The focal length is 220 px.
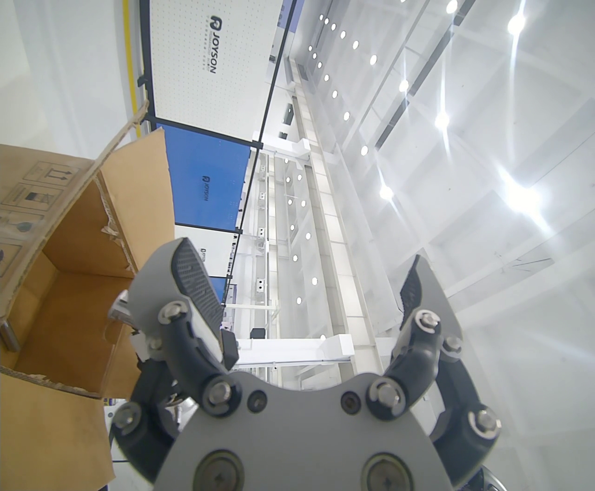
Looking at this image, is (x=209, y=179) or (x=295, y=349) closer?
(x=209, y=179)

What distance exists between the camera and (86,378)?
34.7 cm

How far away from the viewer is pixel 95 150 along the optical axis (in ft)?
4.83

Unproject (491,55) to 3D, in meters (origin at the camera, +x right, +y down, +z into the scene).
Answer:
(3.181, -3.233, 3.373)

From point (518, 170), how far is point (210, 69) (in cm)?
433.4

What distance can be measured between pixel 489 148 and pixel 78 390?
5.08m

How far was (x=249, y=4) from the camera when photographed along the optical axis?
151.3 cm

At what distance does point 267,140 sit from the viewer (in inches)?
299.20

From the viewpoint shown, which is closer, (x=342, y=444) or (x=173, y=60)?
(x=342, y=444)

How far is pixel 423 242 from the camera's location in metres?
4.53

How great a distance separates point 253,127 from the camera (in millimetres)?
2214

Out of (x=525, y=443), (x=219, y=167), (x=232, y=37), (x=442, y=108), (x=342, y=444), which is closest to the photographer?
(x=342, y=444)

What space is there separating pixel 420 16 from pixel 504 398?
25.032 ft

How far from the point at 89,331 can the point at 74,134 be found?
1533mm

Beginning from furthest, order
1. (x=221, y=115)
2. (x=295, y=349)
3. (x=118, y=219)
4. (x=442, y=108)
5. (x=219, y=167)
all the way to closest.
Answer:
(x=295, y=349)
(x=442, y=108)
(x=219, y=167)
(x=221, y=115)
(x=118, y=219)

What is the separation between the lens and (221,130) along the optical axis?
7.184ft

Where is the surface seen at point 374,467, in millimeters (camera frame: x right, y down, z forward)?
(15, 48, 45)

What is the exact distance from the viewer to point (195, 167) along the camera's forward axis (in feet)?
8.01

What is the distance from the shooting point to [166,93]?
189.2 centimetres

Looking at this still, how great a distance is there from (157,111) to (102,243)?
2284 mm

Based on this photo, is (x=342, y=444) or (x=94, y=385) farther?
(x=94, y=385)

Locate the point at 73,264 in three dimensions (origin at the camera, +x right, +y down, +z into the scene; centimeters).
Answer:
(-44.7, 3.7, 40.6)

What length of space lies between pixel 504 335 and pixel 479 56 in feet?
15.77
